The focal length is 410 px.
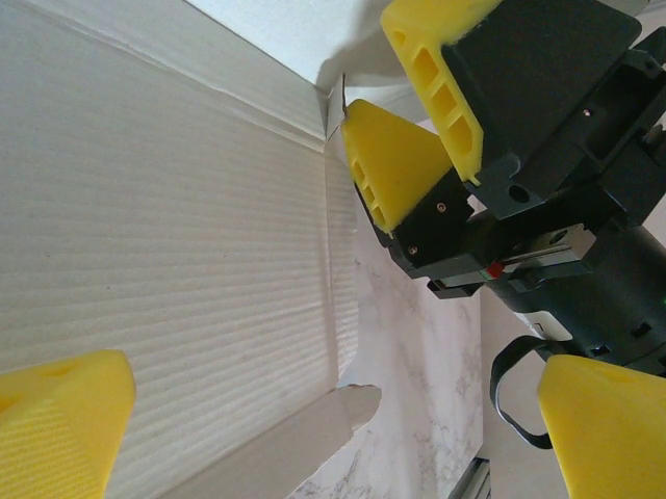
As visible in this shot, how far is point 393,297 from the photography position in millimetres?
299

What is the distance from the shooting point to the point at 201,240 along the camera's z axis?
5.44 inches

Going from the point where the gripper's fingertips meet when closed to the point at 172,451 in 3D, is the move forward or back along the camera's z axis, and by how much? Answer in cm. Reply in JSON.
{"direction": "forward", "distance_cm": 2.8}

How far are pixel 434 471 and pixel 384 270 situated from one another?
21.2cm

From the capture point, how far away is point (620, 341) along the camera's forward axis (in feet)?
0.454

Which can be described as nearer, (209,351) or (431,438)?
(209,351)

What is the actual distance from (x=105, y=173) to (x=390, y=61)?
0.486 feet

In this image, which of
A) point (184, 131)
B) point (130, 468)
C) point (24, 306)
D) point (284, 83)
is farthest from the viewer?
point (284, 83)

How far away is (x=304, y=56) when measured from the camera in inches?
7.27

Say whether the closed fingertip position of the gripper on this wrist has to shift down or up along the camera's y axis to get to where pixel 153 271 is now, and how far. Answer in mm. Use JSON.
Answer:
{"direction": "up", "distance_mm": 22}

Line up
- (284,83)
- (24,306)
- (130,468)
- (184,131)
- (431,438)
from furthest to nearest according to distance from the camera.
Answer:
(431,438), (284,83), (184,131), (130,468), (24,306)

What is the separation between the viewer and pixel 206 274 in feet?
0.459

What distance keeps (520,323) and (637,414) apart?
2.093ft

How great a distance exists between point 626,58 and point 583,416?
0.100 metres

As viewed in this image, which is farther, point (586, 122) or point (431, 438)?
point (431, 438)

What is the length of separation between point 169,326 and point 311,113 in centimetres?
13.2

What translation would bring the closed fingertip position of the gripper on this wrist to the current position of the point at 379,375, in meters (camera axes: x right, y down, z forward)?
(0.030, 0.055, 0.172)

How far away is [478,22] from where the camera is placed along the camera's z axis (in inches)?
4.10

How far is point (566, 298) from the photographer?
0.140 meters

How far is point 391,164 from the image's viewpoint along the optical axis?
193 millimetres

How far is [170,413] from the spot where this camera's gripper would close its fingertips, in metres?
0.061

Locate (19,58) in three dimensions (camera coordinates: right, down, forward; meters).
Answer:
(-0.072, -0.043, 0.093)

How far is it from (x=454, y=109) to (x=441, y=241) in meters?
0.086

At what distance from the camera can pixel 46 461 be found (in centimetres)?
6.9

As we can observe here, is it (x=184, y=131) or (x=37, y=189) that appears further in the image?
(x=184, y=131)

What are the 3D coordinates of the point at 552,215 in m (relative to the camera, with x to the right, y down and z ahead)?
(0.074, -0.011, 0.137)

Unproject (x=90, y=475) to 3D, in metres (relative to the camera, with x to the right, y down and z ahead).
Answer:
(-0.048, 0.046, 0.081)
